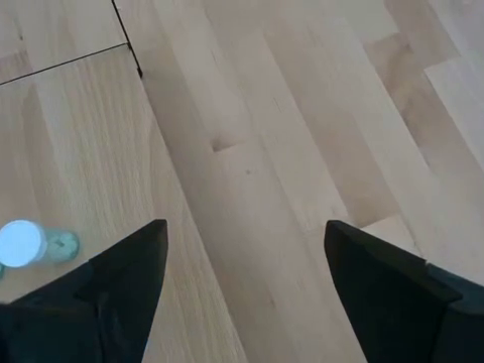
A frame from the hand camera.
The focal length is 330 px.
**Question:** To get the white cap located at (21, 240) straight ahead of the gripper, up or down in its camera view?
A: down B: up
**Answer:** A

**Question:** By how much should the gripper move forward to bring its tips level with the white cap located at (21, 240)?
A: 4.9 in B: 9.4 in C: 2.6 in D: 1.4 in
**Answer:** C

**Question:** Is the white cap located at (21, 240) left or right of the gripper, and by how much?
A: right: 4.9 in B: left: 4.9 in
**Answer:** B

